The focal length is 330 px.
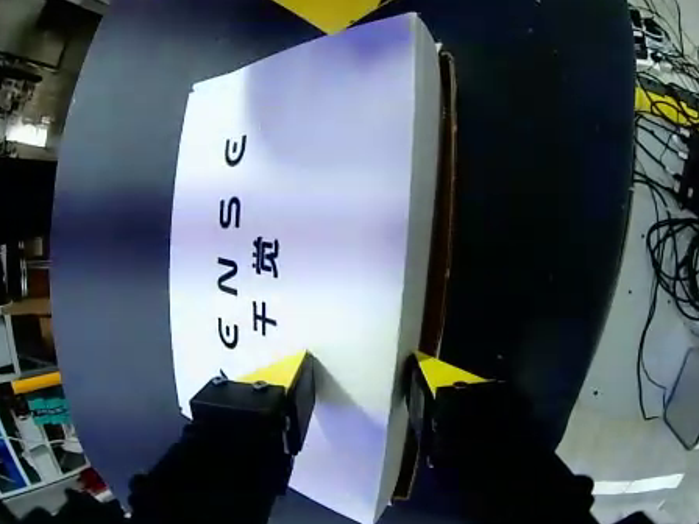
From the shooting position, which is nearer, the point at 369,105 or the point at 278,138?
the point at 369,105

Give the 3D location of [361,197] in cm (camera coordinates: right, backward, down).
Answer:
(0.3, -9.4, -1.9)

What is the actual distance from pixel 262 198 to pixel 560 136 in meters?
0.131

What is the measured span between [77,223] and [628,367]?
1159 mm

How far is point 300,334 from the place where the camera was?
0.362 feet

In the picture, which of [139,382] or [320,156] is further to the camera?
[139,382]

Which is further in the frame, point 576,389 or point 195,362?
point 195,362

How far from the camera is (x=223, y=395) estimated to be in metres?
0.077

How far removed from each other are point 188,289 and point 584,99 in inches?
8.29

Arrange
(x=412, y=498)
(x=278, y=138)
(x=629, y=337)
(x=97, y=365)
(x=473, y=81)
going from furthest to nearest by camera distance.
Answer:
(x=629, y=337) > (x=97, y=365) > (x=412, y=498) > (x=473, y=81) > (x=278, y=138)

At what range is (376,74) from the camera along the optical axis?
88mm

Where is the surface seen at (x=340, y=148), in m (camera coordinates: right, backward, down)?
(-0.003, -0.097, -0.035)

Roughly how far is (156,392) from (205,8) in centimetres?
34.6

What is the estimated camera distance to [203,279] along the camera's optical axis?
0.138m

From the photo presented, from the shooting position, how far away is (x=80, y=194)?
30.8 cm

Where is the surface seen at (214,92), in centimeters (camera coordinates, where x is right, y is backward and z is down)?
(-6.6, -13.5, -8.0)

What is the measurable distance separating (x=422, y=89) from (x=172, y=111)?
221 mm

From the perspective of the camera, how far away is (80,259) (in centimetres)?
31.1

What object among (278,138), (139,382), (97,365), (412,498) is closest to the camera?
(278,138)

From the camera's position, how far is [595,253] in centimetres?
11.7

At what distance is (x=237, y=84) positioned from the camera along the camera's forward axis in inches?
4.92

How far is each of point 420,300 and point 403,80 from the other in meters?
0.068

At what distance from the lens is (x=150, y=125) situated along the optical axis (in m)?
0.231
